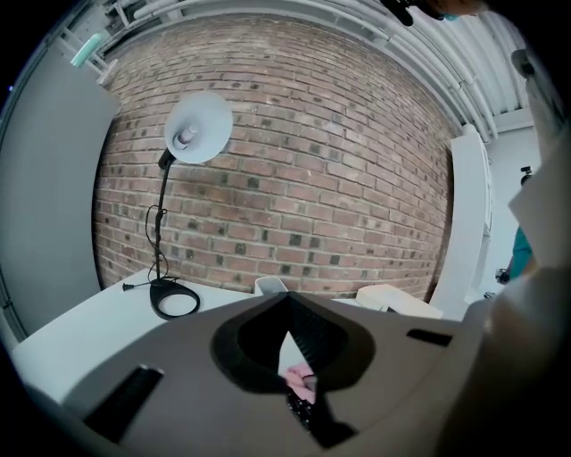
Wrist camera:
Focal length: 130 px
(1) Is the spot at (x=202, y=120) at a shallower depth than the spot at (x=194, y=164)?
Solution: Yep.
(2) how far away is the spot at (x=244, y=143) from the camera in this shot
Solution: ~41.3 centimeters.
(3) Depth reading at the spot at (x=177, y=273)?
Solution: ~42.4 centimeters.
(4) What's the camera's distance to the spot at (x=248, y=166)?
Solution: ~42.6 centimeters.
(5) Tell me how far into the scene the spot at (x=327, y=286) sits, measured from the camera.
Solution: ~52.3 centimeters.
(6) Is the spot at (x=399, y=176) less than 30 centimeters out from the lens?
Solution: Nope.
